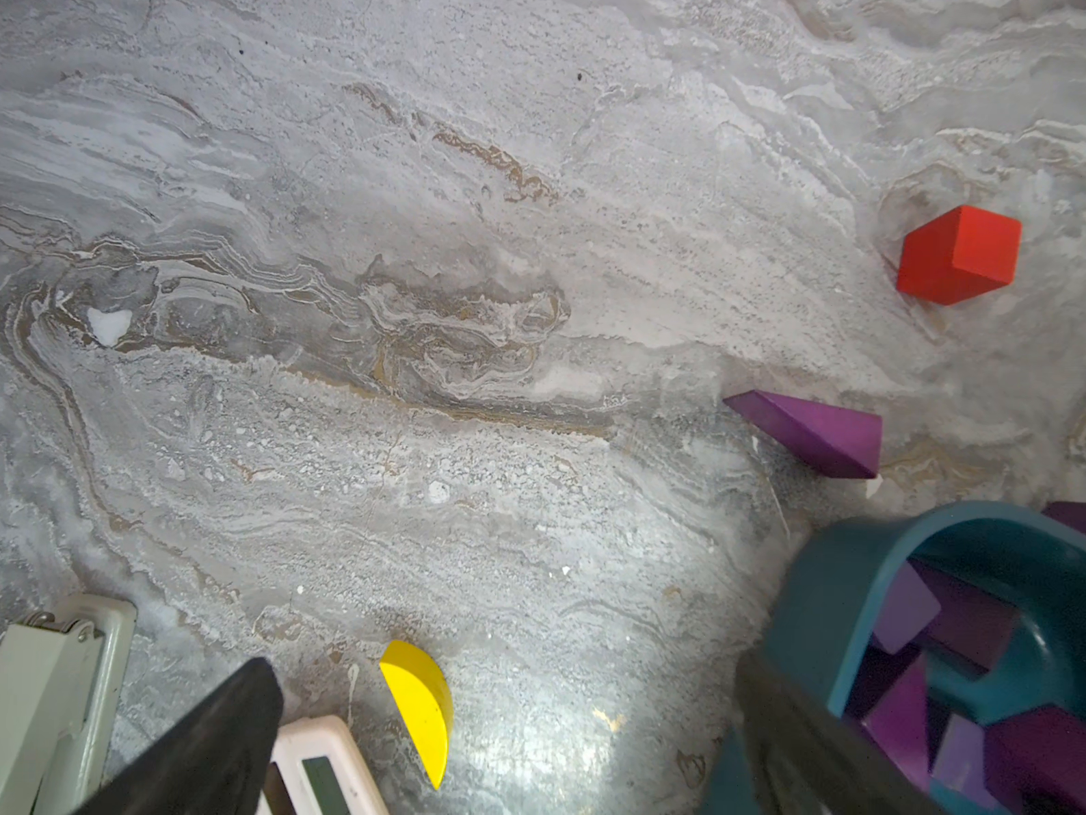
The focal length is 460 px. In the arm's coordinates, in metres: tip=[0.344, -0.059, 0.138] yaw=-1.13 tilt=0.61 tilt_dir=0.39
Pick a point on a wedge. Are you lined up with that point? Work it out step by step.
Wedge: pixel (814, 432)
Going straight down, the gripper lands at: (496, 566)
Error right in the picture ≈ 0.137 m
Error up in the picture ≈ 0.056 m
Picture right, in the arm's axes = (cos(yaw), sin(yaw)) = (cos(-1.13), sin(-1.13)) = (0.427, -0.904)
Picture up, in the arm's axes = (-sin(yaw), cos(yaw)) = (0.904, 0.427)
Move = error right · picture right + error up · picture up = 0.137 · (0.427, -0.904) + 0.056 · (0.904, 0.427) = (0.109, -0.100) m
Target = tip + move = (0.344, -0.059) + (0.109, -0.100) = (0.453, -0.159) m
Distance to move = √(0.109² + (-0.100)²) = 0.148 m
Lined up (within 0.02 m)? 0.148 ≥ 0.02, so no
